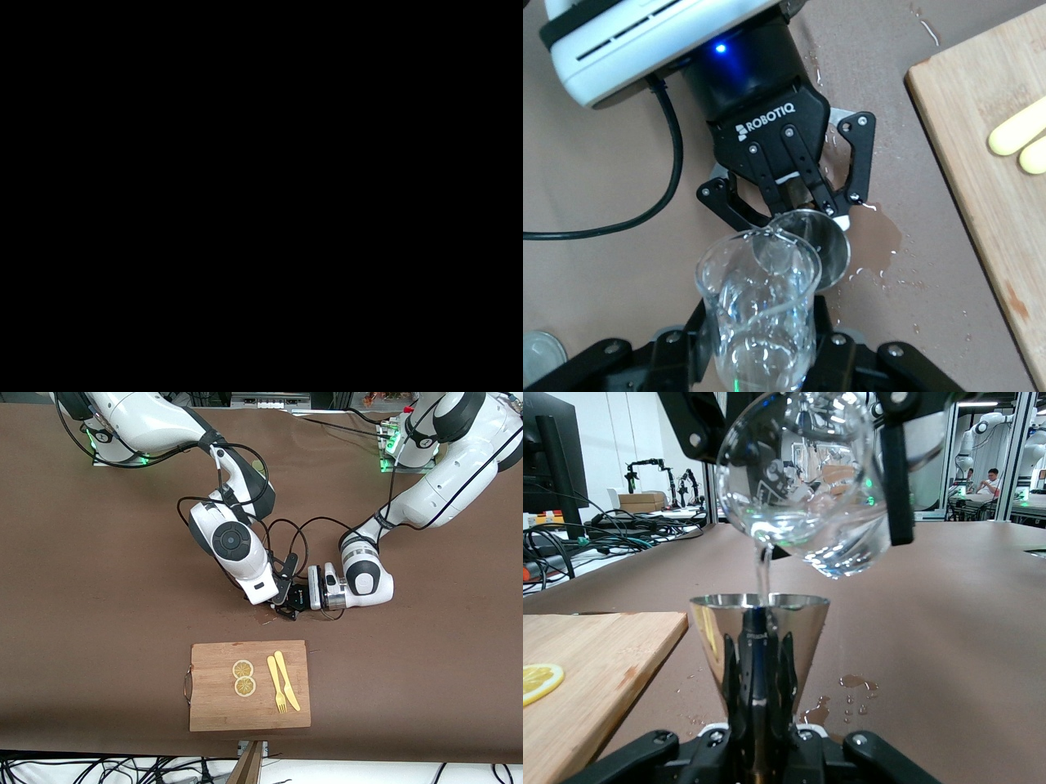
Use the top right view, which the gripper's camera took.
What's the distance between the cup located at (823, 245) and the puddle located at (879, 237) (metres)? About 0.117 metres
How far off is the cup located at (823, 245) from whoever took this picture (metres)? About 0.169 metres
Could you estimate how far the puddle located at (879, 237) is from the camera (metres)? About 0.270 metres
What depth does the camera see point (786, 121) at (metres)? About 0.159 metres
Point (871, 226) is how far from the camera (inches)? About 10.6 inches
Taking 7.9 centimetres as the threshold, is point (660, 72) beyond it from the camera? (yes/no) Yes
